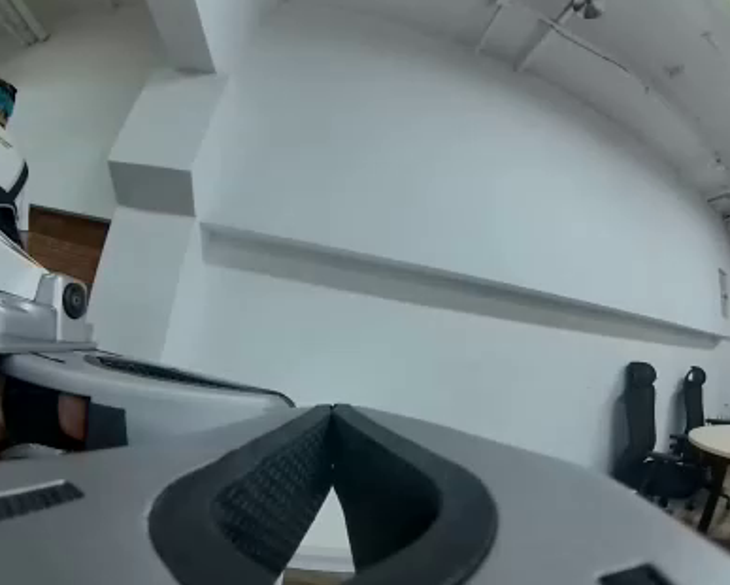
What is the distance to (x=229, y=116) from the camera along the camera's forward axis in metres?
1.181

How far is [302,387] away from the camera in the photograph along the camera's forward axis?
4.260ft

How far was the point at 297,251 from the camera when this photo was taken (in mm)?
1389

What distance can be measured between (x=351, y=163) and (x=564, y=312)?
164.5cm

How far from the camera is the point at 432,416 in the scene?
4.650ft

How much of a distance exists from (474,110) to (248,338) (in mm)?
1954

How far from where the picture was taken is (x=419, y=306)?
149.0 cm

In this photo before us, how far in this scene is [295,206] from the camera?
1.254m

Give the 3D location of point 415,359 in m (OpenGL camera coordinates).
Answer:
(0.260, -0.341, -1.442)

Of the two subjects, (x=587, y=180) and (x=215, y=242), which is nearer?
(x=215, y=242)

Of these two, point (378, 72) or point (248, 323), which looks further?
point (378, 72)

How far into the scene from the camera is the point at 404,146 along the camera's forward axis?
56.88 inches

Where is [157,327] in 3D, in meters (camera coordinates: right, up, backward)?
(-0.862, -0.163, -1.019)

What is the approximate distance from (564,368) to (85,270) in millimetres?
2907

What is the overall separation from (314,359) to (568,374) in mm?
1615

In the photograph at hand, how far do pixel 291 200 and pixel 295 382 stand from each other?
85.2cm

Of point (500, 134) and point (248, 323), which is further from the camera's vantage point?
point (500, 134)

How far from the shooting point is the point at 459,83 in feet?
5.408

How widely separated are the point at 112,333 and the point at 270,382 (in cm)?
75.0

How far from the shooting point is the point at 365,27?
155.4cm

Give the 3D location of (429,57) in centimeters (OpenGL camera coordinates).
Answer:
(49.2, 164.2, -163.0)
